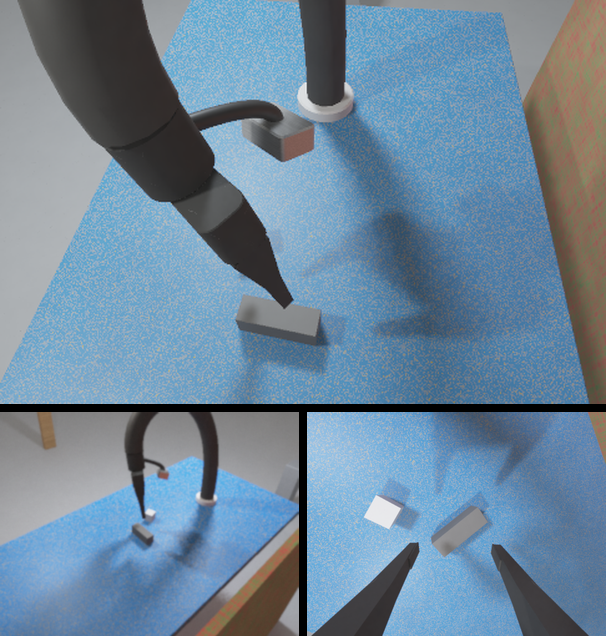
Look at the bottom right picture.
camera-to-block at (x=458, y=530) distance (millimeters) = 199
distance between the spot at (x=541, y=504) and the block at (x=458, y=530) (millimeters) = 189
the spot at (x=501, y=490) distance to camera (millimeters) = 238
distance camera to the spot at (x=493, y=570) (millimeters) = 272
estimated depth of the spot at (x=541, y=504) (millimeters) = 265
